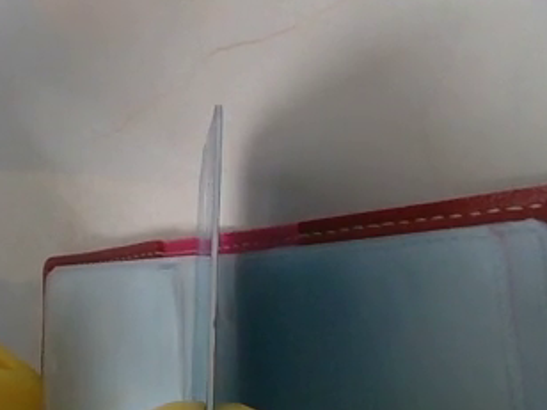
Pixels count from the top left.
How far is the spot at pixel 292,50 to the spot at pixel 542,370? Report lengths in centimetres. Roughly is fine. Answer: 8 centimetres
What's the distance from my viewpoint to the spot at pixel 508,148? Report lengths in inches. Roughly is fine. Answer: 4 inches
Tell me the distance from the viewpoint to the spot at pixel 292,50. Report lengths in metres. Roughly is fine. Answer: 0.14 metres
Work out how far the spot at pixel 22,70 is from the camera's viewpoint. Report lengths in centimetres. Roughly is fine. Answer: 23 centimetres
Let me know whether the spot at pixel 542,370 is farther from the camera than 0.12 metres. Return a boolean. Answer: false
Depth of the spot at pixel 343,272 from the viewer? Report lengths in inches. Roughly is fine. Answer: 5 inches
